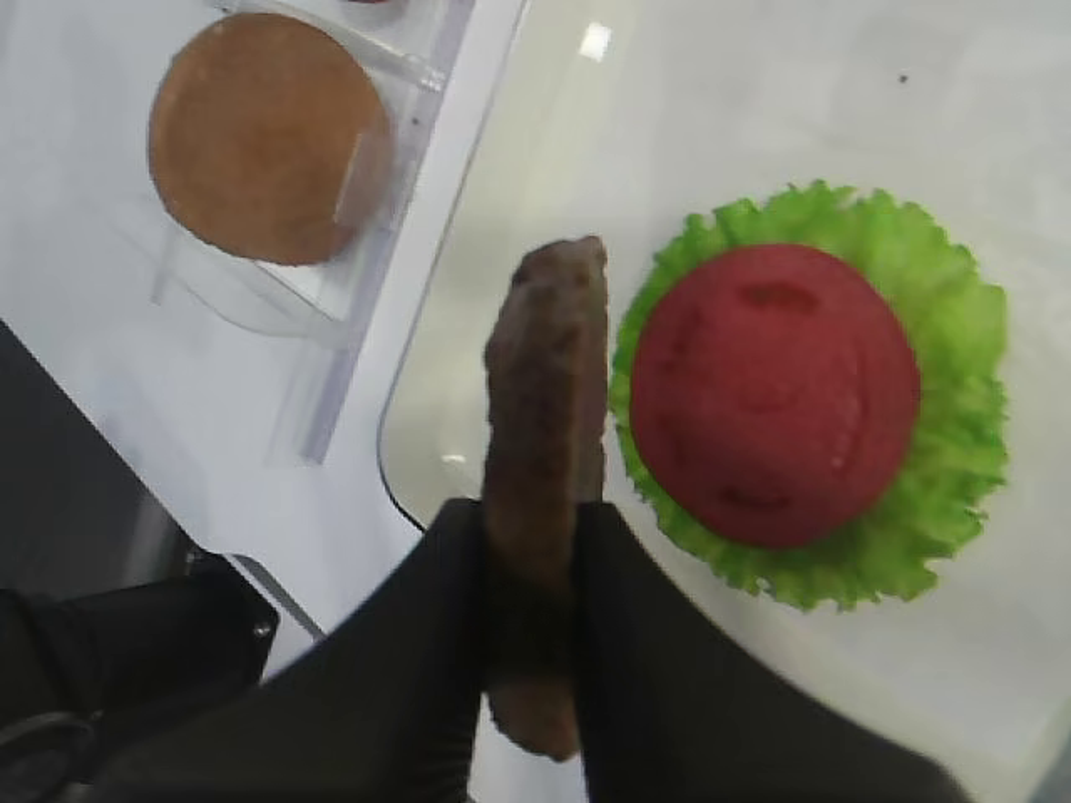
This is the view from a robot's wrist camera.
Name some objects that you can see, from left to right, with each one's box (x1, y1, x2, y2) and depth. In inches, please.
1. clear plastic holder: [0, 0, 474, 463]; 22.0 in
2. brown round patty: [149, 13, 392, 264]; 12.4 in
3. white plate: [383, 0, 1071, 801]; 11.4 in
4. green lettuce leaf: [609, 181, 1007, 611]; 8.0 in
5. red tomato: [631, 244, 920, 549]; 8.8 in

